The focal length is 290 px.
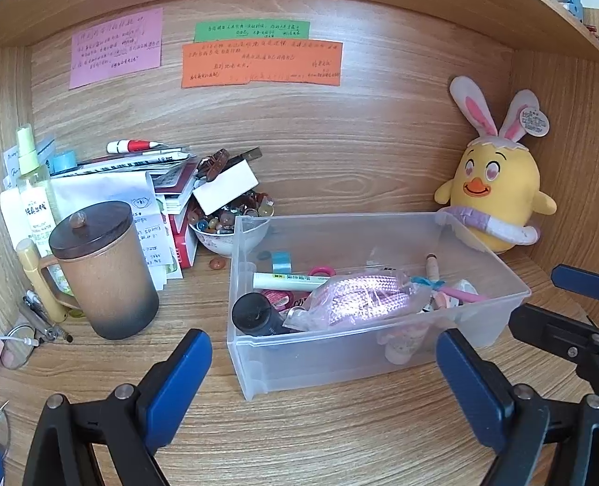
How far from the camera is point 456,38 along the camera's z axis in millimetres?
310

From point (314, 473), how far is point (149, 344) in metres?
0.189

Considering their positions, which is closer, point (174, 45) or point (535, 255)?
point (174, 45)

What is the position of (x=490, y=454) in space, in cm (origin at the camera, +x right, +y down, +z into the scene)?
(14.4, 16.5, 13.7)

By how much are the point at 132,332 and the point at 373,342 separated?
225 millimetres

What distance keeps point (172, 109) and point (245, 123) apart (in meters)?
0.103

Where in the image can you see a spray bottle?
(34, 184)

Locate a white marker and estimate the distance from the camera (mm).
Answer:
(287,281), 275 mm

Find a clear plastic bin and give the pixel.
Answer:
(487, 254)

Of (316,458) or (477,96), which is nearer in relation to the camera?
(316,458)

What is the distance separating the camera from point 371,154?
1.328ft

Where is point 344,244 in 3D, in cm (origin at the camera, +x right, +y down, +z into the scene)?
(5.2, 0.2, 32.4)

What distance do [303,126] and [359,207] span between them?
0.158 meters

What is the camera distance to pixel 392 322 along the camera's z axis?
17.2 cm

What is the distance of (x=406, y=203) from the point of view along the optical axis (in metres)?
0.460

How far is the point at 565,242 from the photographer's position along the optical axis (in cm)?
29.0

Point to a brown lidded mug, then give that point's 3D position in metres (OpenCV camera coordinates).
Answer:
(101,268), at (-0.166, 0.019, 0.196)

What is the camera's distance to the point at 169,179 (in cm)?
27.9

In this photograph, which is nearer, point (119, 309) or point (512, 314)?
point (512, 314)

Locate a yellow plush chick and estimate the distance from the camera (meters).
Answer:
(491,194), 0.321 meters

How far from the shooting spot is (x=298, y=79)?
333mm

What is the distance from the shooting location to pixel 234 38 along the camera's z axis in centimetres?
28.6

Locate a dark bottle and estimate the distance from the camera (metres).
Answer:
(255,314), 0.165 metres
